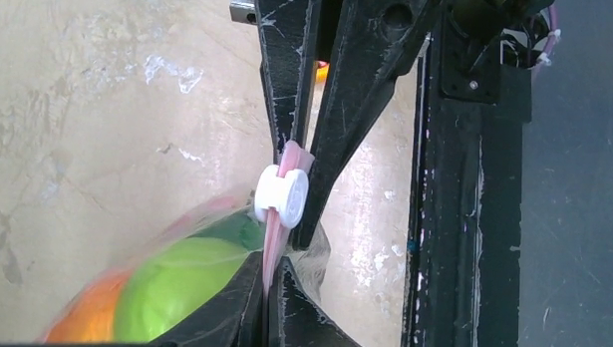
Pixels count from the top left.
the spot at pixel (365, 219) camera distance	44.7 centimeters.
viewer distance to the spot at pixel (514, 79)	50.8 centimeters.
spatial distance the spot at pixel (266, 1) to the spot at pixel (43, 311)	38.2 centimeters.
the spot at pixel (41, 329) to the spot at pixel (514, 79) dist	55.6 centimeters.
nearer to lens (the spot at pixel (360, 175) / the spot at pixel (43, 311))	The spot at pixel (43, 311).
